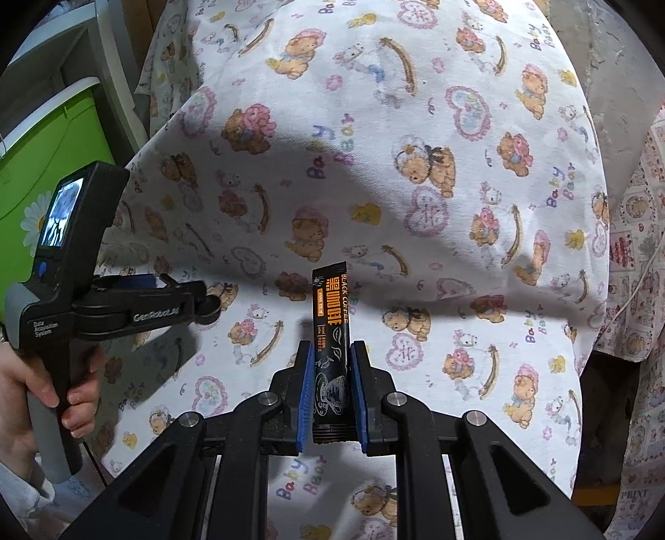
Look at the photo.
Tell me which of pixel (245, 347) and pixel (150, 262) sits nearer to the lens.
Pixel (245, 347)
how far is it pixel (281, 484) to pixel (150, 262)
Answer in inches.
11.0 inches
Range to pixel (281, 484), in inches?
4.8 inches
Say the depth of pixel (156, 173). Answer in inches.
6.3 inches
Tell me how far into the scene pixel (409, 95) sits, measured from the camera. Answer in inches.
4.5 inches
At what distance from the camera does pixel (236, 73) appear, in inches?
4.5 inches
Measure pixel (409, 95) to pixel (236, 73), straight line. Answer in inches.
4.0 inches
